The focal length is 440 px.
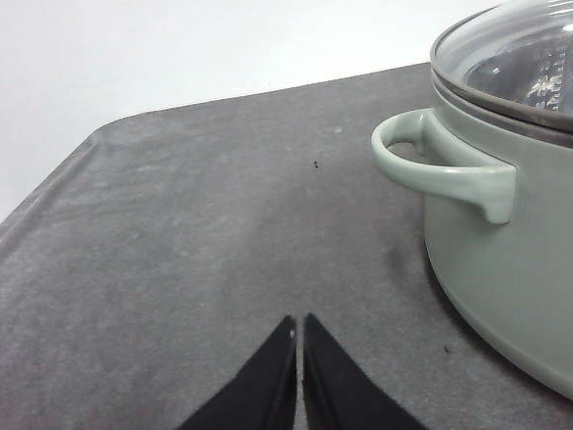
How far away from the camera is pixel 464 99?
0.183 meters

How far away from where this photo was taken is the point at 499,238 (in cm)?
18.1

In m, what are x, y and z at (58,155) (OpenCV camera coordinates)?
(-0.396, -0.104, 0.798)

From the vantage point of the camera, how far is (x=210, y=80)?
28.78 inches

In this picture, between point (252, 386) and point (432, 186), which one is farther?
point (432, 186)

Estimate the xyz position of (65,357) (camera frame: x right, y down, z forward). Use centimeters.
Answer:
(-15.1, 9.7, 31.1)

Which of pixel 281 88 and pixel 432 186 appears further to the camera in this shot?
pixel 281 88

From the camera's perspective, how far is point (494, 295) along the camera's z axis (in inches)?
7.89

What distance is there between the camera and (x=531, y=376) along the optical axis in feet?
0.739

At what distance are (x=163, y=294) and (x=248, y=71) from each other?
477mm

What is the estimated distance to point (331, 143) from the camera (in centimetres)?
52.1

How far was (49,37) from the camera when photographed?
70.4cm

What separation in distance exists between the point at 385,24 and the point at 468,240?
1.869ft

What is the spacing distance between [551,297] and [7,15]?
31.75 inches

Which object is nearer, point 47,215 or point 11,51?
point 47,215

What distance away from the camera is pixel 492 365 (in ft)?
0.773

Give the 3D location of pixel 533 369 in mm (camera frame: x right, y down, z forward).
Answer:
(112, 70, 197)

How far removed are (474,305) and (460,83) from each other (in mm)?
108

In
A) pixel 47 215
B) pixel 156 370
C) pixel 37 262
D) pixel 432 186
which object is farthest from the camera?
pixel 47 215

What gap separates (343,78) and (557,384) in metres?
0.613

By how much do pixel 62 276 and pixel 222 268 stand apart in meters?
0.147

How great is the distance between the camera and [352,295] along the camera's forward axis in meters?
0.303

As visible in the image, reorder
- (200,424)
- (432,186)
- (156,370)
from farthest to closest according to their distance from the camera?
(156,370), (432,186), (200,424)
